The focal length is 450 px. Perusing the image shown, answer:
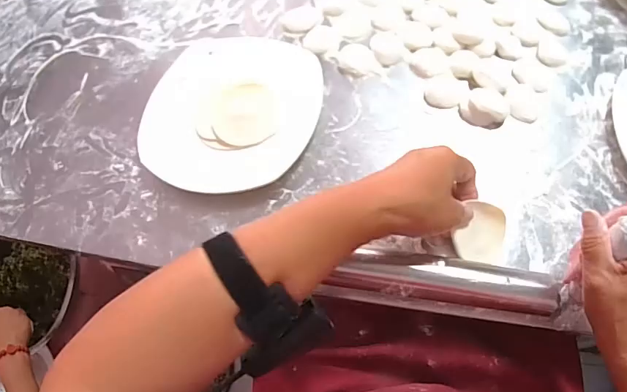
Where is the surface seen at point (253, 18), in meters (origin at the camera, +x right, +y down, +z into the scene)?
(-0.077, -0.211, 0.501)

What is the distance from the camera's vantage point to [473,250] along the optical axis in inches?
14.34

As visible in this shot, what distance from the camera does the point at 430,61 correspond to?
1.475 feet

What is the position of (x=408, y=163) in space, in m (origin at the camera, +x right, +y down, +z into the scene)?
(0.066, -0.023, 0.308)

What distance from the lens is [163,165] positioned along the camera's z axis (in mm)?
421

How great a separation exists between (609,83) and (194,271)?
1.587ft

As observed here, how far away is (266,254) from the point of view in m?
0.258

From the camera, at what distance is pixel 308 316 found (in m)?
0.303

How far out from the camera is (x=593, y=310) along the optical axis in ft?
0.894

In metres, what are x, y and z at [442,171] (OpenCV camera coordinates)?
(0.092, -0.019, 0.312)

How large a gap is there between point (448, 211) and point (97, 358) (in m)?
0.256

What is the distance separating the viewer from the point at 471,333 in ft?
1.342

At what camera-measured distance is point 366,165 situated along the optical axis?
1.366 feet

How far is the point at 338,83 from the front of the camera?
453mm
